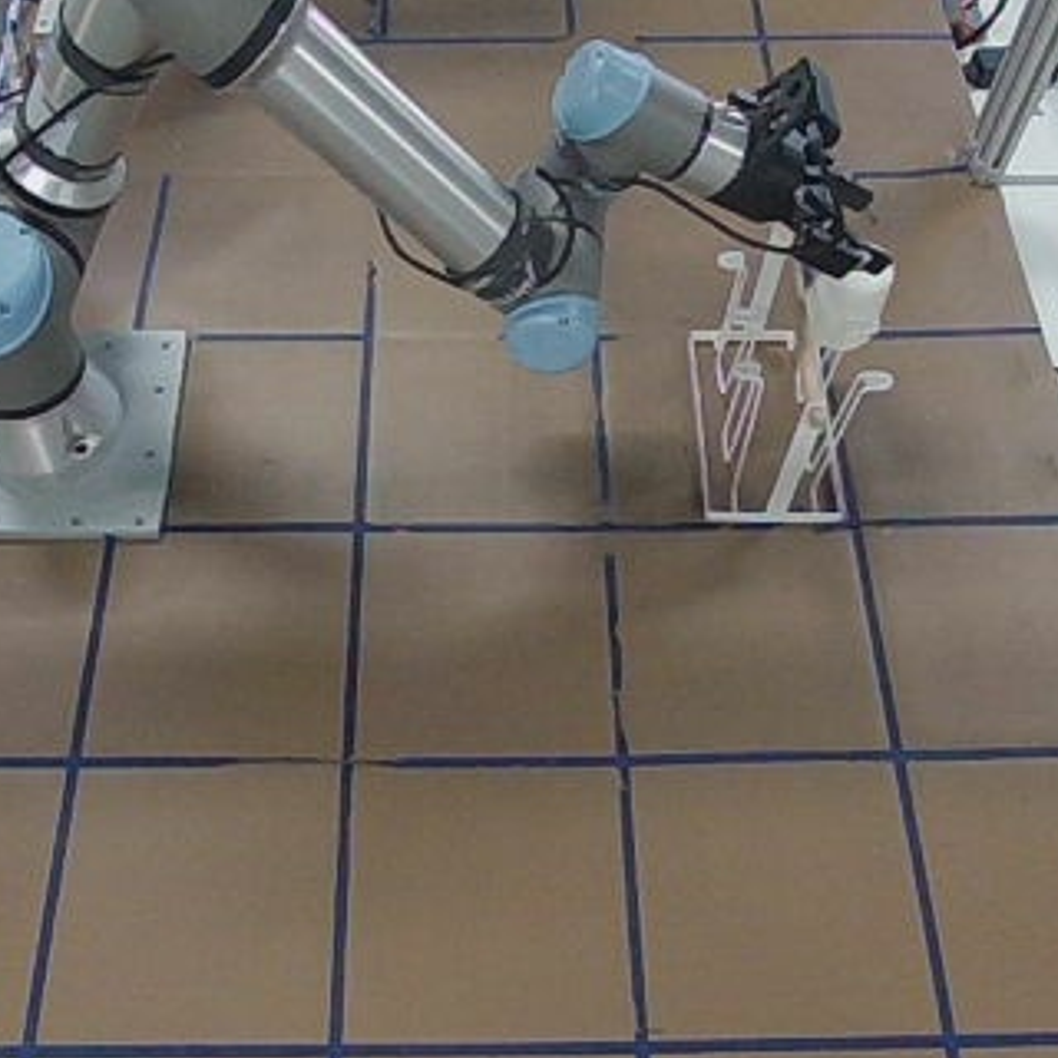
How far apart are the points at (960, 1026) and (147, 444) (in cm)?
89.6
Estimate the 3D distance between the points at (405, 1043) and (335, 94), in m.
0.699
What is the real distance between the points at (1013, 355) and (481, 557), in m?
0.605
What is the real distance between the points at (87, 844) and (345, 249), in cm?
70.5
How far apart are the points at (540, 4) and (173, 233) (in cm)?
58.4
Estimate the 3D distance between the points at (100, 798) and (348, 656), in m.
0.247
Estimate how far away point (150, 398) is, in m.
1.245
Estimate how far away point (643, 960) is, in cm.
97.7
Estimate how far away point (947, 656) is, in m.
1.108
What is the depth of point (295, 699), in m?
1.090
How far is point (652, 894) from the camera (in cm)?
100.3
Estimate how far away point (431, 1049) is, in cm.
94.5
